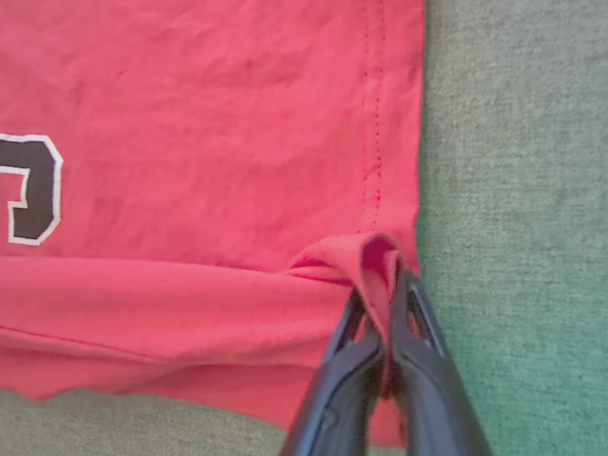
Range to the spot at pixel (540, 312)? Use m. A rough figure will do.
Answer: ~0.11 meters
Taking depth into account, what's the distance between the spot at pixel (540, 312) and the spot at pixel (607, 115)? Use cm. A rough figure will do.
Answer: ~6 centimeters
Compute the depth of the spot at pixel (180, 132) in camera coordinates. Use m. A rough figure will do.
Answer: ~0.17 meters
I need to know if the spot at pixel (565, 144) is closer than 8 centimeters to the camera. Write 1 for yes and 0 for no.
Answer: 0
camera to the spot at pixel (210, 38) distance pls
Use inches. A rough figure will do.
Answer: ~7 inches
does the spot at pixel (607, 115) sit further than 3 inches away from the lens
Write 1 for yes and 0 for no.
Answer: 1
